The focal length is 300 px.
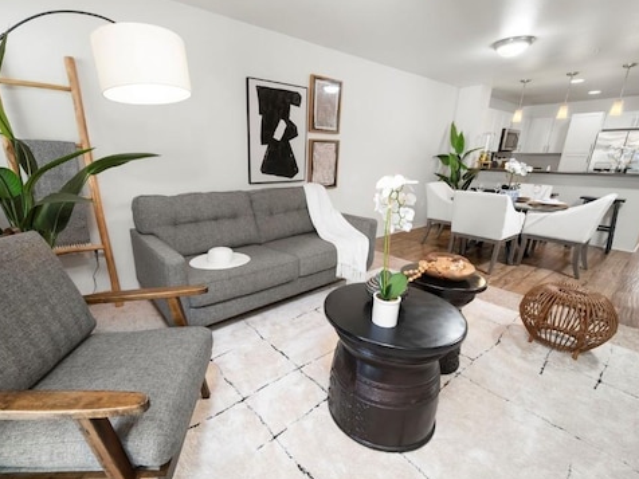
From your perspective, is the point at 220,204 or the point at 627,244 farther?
the point at 627,244

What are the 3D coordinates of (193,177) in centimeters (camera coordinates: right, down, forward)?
(-112, -53, 253)

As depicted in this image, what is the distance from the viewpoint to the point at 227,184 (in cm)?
277

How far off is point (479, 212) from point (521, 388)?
6.44 ft

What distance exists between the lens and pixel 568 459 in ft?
4.25

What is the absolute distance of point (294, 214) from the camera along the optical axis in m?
2.86

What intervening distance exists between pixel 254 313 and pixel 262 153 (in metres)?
1.57

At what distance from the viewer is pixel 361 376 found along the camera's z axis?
3.98ft

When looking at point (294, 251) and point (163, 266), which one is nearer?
point (163, 266)

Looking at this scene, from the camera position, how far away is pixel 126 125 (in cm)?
210

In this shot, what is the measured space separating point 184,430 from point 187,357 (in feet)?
0.78

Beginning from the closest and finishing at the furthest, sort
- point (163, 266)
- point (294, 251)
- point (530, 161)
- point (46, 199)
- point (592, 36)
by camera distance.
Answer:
point (46, 199), point (163, 266), point (294, 251), point (592, 36), point (530, 161)

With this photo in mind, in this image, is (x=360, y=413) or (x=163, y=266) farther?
(x=163, y=266)

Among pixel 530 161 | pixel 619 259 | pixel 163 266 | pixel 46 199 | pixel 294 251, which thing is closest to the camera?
pixel 46 199

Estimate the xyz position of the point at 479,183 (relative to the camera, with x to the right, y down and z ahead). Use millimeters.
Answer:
(2548, -905, 5282)

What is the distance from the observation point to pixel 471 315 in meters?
2.36

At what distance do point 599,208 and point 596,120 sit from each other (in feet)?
14.7

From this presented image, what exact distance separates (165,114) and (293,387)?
2.17 metres

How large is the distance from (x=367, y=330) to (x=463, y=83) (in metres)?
5.12

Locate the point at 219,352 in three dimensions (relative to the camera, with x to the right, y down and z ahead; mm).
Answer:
(-625, 691, 1757)

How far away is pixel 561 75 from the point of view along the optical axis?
4.68 m

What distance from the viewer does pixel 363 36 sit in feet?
9.81

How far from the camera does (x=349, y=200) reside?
399 cm
